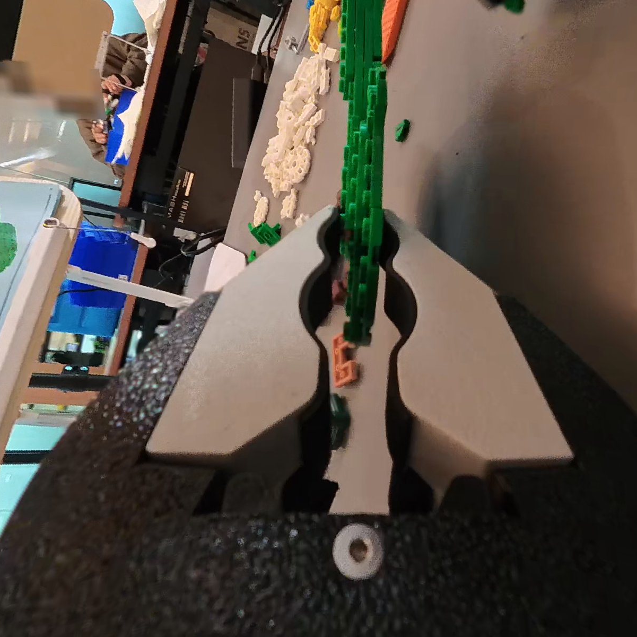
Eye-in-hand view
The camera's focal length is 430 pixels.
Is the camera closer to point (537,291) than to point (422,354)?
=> No.
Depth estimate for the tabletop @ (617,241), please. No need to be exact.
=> Approx. 96 millimetres.
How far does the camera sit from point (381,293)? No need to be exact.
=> Approx. 187 millimetres.
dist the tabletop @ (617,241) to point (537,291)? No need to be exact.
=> Approx. 25 millimetres.
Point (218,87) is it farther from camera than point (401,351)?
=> Yes.
